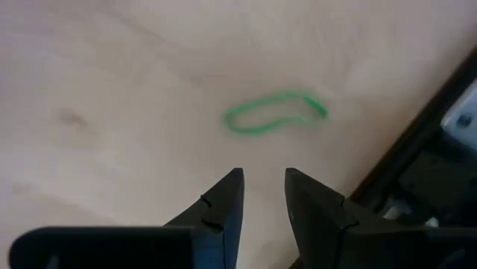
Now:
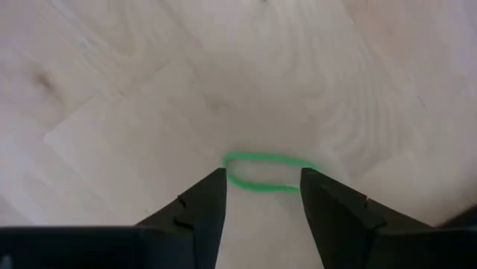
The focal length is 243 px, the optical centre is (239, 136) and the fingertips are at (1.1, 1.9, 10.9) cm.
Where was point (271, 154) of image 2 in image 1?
[260, 99]
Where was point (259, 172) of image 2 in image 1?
[257, 118]
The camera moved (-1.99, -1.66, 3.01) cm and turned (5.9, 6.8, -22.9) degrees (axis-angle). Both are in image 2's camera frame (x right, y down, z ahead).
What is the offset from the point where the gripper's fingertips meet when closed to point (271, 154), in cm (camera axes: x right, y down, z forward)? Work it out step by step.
In image 1: (260, 99)
Lens distortion: small
Without the rotation = (260, 99) rotated by (-5.9, -6.8, 22.9) degrees = (239, 129)
Shift in x = 239 - 271 = -32 px
Pixels from centre = 239 - 239 = 0 px
Depth = (focal length * move right - pixels from centre * move ahead) / shift = (243 * (-1.99) - 0 * 3.01) / (-32) = (-483.57 - 0) / (-32) = -483.57 / (-32) = 15.1 cm
Right of the camera = (x - centre x) * depth / focal length = (271 - 239) * 15.1 / 243 = 2.0 cm
Down from the camera = (y - centre y) * depth / focal length = (154 - 136) * 15.1 / 243 = 1.1 cm
From the fingertips = (right, down, depth) - fingertips = (2.0, 1.1, 15.1) - (1.1, 1.9, 10.9) = (0.9, -0.8, 4.2) cm
Between the fingers? no
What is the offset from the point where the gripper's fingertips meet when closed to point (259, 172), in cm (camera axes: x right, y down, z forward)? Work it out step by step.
In image 1: (257, 118)
Lens distortion: small
Without the rotation = (257, 118) rotated by (-5.9, -6.8, 22.9) degrees = (229, 145)
Shift in x = 229 - 259 = -30 px
Pixels from centre = 229 - 239 = -10 px
Depth = (focal length * move right - pixels from centre * move ahead) / shift = (243 * (-1.99) - (-10) * 3.01) / (-30) = (-483.57 - (-30.1)) / (-30) = -453.47 / (-30) = 15.1 cm
Right of the camera = (x - centre x) * depth / focal length = (259 - 239) * 15.1 / 243 = 1.2 cm
Down from the camera = (y - centre y) * depth / focal length = (172 - 136) * 15.1 / 243 = 2.2 cm
From the fingertips = (right, down, depth) - fingertips = (1.2, 2.2, 15.1) - (1.1, 1.9, 10.9) = (0.1, 0.3, 4.2) cm
Between the fingers? no
